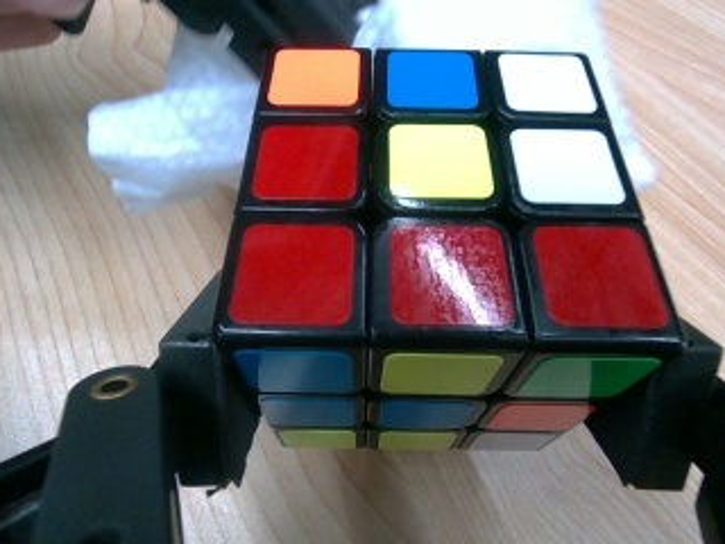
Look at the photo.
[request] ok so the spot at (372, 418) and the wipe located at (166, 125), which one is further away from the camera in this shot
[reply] The wipe located at (166, 125) lies farther out.
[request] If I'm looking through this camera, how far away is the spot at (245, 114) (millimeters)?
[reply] Maybe 105 millimeters.
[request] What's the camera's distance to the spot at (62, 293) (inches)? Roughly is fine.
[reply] The depth is 6 inches.
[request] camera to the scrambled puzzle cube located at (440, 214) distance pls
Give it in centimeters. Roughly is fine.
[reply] Approximately 6 centimeters.
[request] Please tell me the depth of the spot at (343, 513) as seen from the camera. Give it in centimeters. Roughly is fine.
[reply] 12 centimeters.
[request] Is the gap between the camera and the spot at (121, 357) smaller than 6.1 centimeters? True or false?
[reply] False
